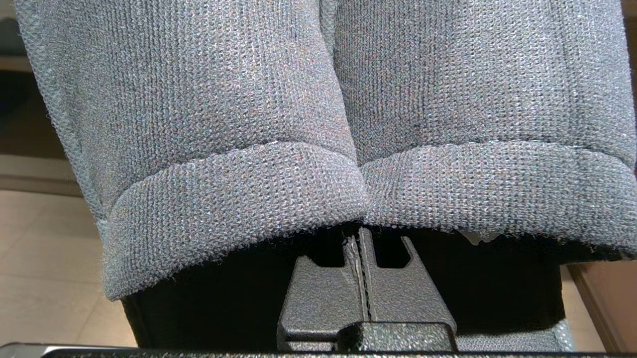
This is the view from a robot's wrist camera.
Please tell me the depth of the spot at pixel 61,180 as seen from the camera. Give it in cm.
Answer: 90.5 cm.
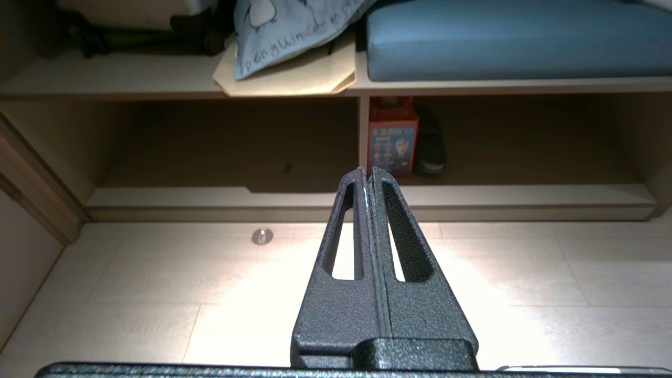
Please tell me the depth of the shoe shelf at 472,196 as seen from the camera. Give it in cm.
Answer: 95.1 cm.
